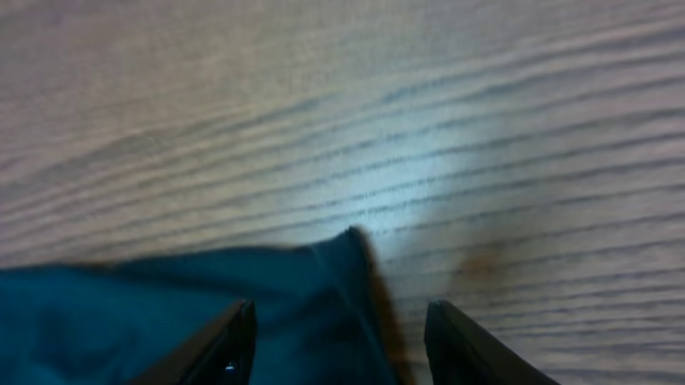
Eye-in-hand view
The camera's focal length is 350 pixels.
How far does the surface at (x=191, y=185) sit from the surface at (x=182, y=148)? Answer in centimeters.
2.1 centimeters

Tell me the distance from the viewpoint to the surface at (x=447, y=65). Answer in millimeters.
153 millimeters

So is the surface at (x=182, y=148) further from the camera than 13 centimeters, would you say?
yes

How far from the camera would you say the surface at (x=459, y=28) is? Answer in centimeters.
15.3 centimeters

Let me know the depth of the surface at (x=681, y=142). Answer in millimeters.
130 millimeters

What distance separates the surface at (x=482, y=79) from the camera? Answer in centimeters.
14.9 centimeters

